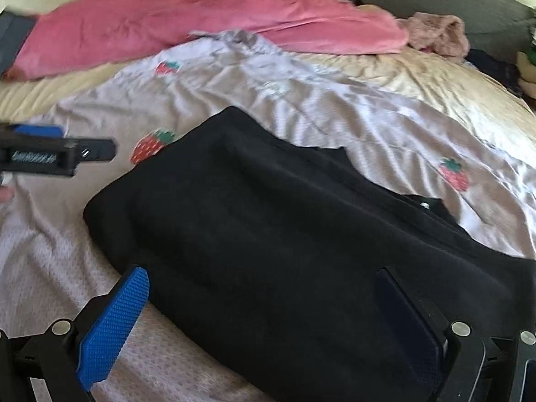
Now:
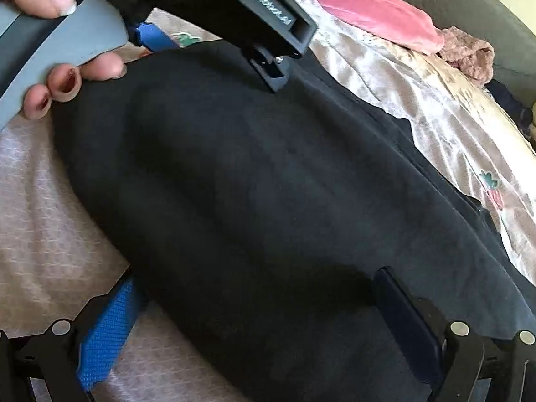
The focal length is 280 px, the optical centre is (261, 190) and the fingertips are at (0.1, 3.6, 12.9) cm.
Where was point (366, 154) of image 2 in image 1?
[287, 199]
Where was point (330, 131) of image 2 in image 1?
[257, 188]
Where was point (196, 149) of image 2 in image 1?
[167, 228]
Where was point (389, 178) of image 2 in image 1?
[305, 213]
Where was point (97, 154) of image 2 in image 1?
[117, 243]
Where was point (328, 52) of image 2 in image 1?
[277, 104]
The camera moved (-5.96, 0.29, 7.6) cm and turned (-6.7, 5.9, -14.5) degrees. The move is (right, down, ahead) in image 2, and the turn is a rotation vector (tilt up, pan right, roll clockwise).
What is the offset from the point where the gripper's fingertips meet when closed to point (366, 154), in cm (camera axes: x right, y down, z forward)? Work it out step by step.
Match in image 1: (287, 199)
Lens distortion: small
With the camera's turn undone = (287, 199) rotated by (6.7, -5.9, 14.5) degrees = (259, 169)
Disparity in x = 259 - 366 = -107 px
Pixels from centre = 259 - 261 = -2 px
Depth = (focal length * move right - pixels from centre * move ahead) / disparity = (280 * (-5.96) - (-2) * 7.6) / (-107) = (-1668.8 - (-15.2)) / (-107) = -1653.6 / (-107) = 15.5 cm
Right of the camera ≈ 6.1 cm
Down from the camera ≈ -2.1 cm
From the fingertips = (right, down, depth) - fingertips = (6.1, -2.1, 15.5) - (0.1, 3.6, 12.9) = (6.0, -5.7, 2.6) cm
If I closed now, would that point be between the fingertips? no
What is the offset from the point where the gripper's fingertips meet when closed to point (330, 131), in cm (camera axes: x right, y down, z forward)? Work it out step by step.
Match in image 1: (257, 188)
Lens distortion: small
With the camera's turn undone = (257, 188) rotated by (6.7, -5.9, 14.5) degrees = (233, 151)
Disparity in x = 233 - 330 = -97 px
Pixels from centre = 233 - 261 = -28 px
Depth = (focal length * move right - pixels from centre * move ahead) / disparity = (280 * (-5.96) - (-28) * 7.6) / (-97) = (-1668.8 - (-212.8)) / (-97) = -1456 / (-97) = 15.0 cm
Right of the camera = (x - centre x) * depth / focal length = (330 - 261) * 15.0 / 280 = 3.7 cm
Down from the camera = (y - centre y) * depth / focal length = (131 - 190) * 15.0 / 280 = -3.2 cm
From the fingertips = (right, down, depth) - fingertips = (3.7, -3.2, 15.0) - (0.1, 3.6, 12.9) = (3.6, -6.8, 2.1) cm
If I closed now, would that point be between the fingertips? no
